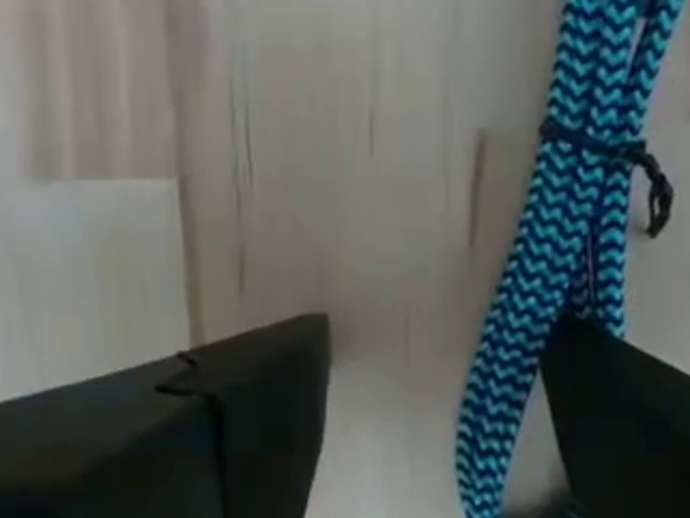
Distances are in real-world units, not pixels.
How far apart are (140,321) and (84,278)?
0.011m

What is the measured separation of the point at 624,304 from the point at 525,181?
25mm

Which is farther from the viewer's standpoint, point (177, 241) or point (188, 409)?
point (177, 241)

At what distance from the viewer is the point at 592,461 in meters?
0.087

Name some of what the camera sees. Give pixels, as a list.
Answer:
- teal-blue USB-C cable [577, 243]

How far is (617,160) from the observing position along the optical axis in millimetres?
92

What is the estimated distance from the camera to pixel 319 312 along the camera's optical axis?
0.108m

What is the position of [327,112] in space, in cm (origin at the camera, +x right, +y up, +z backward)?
(-0.2, 2.1, -10.0)

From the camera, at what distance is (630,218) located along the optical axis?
0.336ft

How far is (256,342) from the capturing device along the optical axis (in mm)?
93

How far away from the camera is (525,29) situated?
0.096 metres

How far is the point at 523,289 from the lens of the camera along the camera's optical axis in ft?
0.319

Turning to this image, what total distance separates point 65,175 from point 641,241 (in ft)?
0.283

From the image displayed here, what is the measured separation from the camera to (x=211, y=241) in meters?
0.105

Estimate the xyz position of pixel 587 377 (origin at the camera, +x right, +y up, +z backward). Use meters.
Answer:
(0.031, -0.015, -0.087)

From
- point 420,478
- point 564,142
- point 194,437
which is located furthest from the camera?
point 420,478

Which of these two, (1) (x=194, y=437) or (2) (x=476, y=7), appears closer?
(1) (x=194, y=437)

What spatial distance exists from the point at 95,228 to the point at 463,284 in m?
0.056
